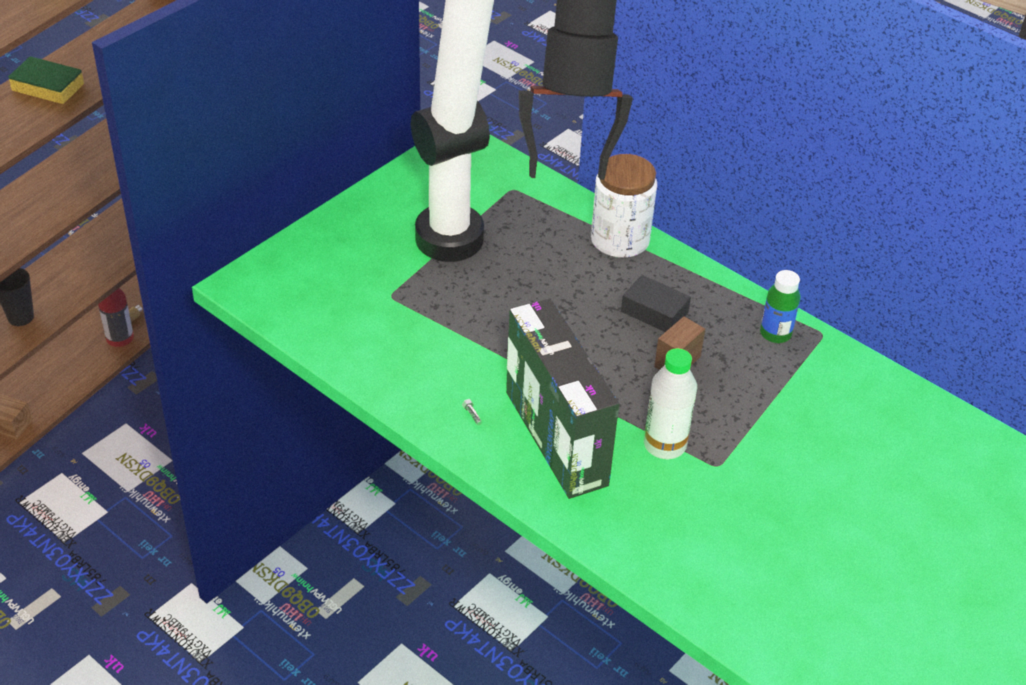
<question>need distance the bottle at (671, 407) to the jar at (624, 206)
In meters, please. Round it.</question>
<answer>roughly 0.4 metres</answer>
<question>I need the actual distance from the box at (561, 398) to the spot at (398, 24), not the on-screen one. In meters, please. Round it.</question>
<answer>roughly 0.8 metres</answer>
<question>How far into the scene is the spot at (506, 684), counting from the camera (meters)? Round it.</question>
<answer>roughly 2.5 metres</answer>
